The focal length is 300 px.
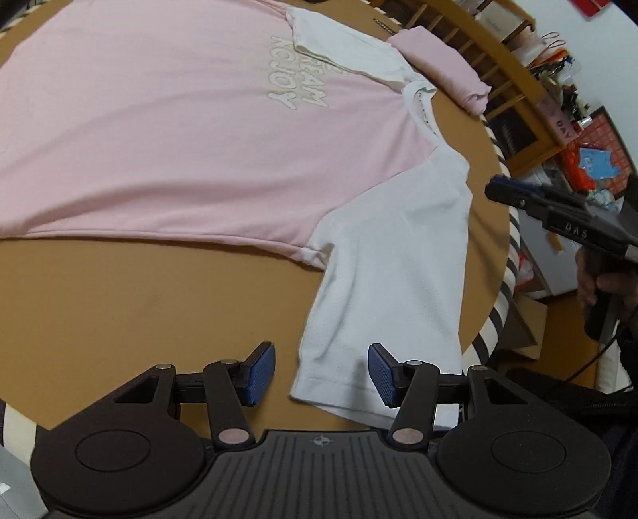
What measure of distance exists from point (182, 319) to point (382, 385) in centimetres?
10.9

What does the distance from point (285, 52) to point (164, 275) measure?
276 millimetres

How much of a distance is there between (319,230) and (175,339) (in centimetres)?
11.8

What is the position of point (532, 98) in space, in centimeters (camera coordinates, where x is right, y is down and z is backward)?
(56.8, -48.0, -54.5)

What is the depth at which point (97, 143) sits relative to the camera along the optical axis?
0.496 ft

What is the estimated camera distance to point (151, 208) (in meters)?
0.16

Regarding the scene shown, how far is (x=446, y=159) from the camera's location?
30.5 centimetres

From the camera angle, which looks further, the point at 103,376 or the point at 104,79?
the point at 104,79

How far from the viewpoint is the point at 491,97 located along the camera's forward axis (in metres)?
0.65

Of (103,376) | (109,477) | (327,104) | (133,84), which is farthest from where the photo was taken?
(327,104)

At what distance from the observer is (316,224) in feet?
0.67

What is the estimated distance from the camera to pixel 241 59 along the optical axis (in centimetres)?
23.3

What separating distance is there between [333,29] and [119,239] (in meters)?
0.39

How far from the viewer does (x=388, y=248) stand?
0.743ft

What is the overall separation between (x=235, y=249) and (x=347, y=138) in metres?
0.15

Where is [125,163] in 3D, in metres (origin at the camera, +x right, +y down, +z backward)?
(-0.131, -0.075, -0.158)

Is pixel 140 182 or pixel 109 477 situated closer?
pixel 109 477

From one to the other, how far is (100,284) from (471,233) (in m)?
0.33

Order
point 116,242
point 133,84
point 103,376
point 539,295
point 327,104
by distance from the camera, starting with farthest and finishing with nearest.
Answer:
point 539,295
point 327,104
point 133,84
point 116,242
point 103,376

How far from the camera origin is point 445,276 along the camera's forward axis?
0.25m

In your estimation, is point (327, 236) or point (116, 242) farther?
point (327, 236)

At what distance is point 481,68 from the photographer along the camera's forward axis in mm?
613

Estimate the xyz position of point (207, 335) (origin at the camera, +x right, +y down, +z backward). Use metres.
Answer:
(-0.063, 0.033, -0.155)
